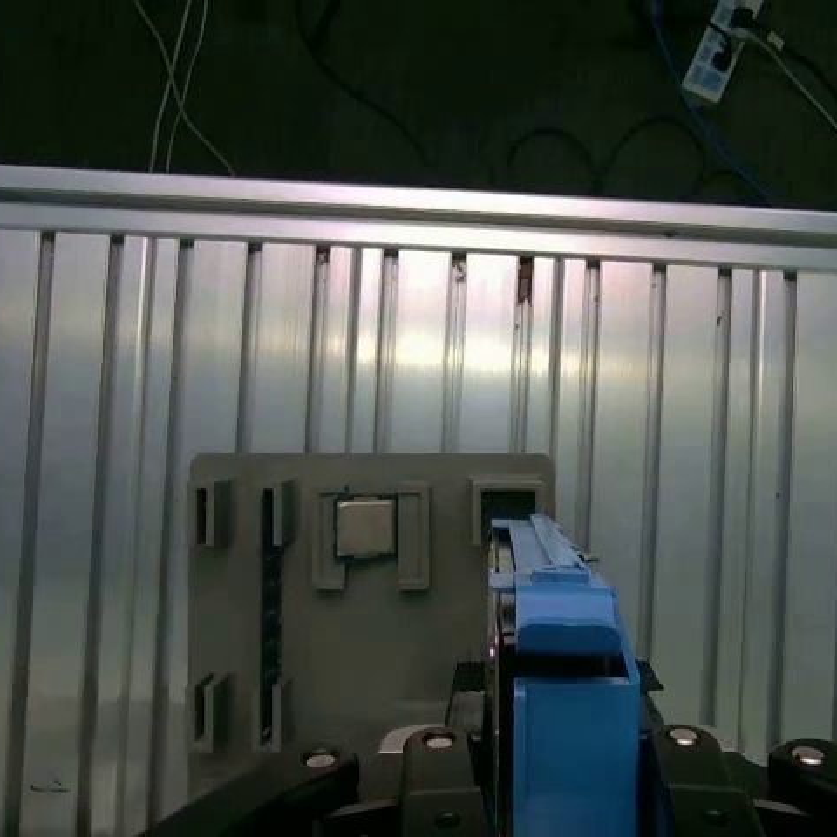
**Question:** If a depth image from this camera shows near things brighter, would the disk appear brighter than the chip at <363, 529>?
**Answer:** Yes.

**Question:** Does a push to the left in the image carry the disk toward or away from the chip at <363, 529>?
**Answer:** Toward.

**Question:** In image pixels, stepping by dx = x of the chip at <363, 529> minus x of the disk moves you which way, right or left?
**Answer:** Left.

